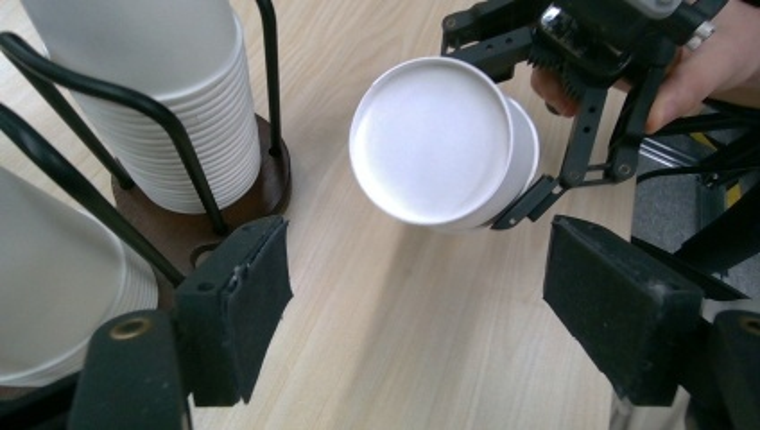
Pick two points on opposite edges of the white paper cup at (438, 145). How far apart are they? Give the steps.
Actual span ≈ 5.4 cm
Edge pixels: (378, 206), (497, 87)
Span in pixels = √((497 - 378)² + (206 - 87)²) = 168 px
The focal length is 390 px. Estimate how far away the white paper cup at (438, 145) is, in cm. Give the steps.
Distance = focal length × actual span / span in pixels = 390 × 5.4 / 168 = 12.5 cm
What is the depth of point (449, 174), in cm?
13.0
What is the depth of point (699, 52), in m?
0.185
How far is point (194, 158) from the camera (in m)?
0.162
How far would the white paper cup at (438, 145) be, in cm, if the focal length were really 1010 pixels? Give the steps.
Distance = focal length × actual span / span in pixels = 1010 × 5.4 / 168 = 32.5 cm
